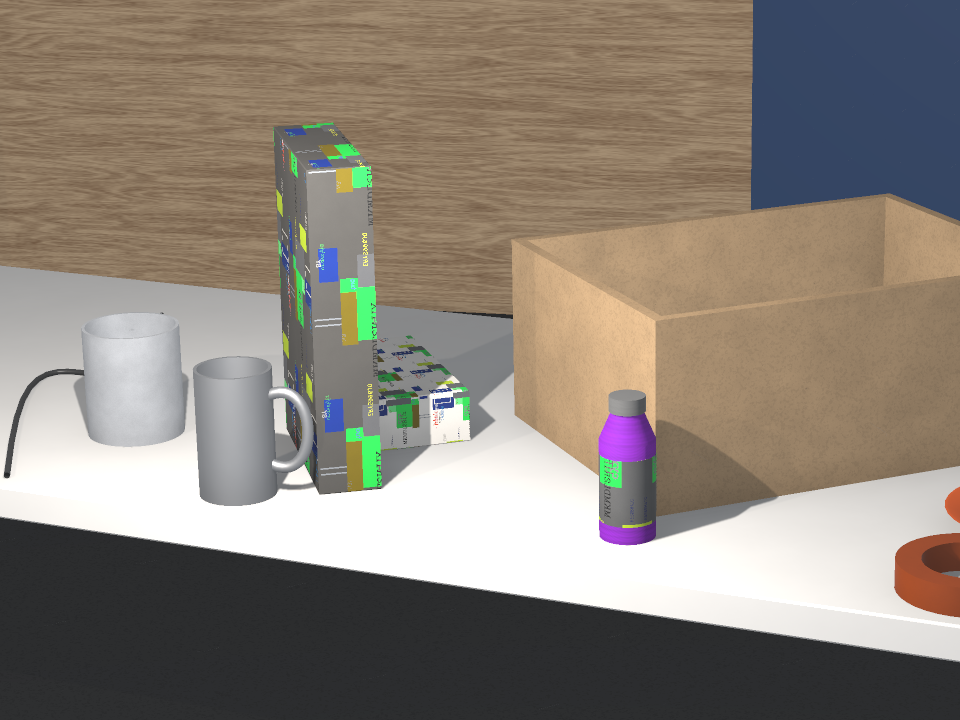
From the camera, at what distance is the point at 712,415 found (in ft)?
6.945

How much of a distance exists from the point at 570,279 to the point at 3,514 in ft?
1.764

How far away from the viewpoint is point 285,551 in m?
2.120

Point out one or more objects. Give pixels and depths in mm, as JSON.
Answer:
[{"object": "box", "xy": [418, 397], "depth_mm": 2292}, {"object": "mug", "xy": [242, 430], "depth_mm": 2148}]

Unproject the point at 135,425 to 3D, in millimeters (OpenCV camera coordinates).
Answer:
(-313, 60, 2316)

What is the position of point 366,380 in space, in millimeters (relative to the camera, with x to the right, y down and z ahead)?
(-97, 17, 2169)

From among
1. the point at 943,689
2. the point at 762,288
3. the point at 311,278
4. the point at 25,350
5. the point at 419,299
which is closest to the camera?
the point at 311,278

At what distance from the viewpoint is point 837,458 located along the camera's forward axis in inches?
85.67

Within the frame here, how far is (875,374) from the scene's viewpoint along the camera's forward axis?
7.113 ft

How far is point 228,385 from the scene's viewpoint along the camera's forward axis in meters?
2.135

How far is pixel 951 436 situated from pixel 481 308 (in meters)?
3.221

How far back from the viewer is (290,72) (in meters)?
5.357

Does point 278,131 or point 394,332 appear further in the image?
point 394,332

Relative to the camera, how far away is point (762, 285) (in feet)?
8.009

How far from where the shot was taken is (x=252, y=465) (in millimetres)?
2160

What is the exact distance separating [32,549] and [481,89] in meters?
1.604

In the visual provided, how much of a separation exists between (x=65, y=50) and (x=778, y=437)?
358.6cm

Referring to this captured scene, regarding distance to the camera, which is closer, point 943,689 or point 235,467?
point 235,467
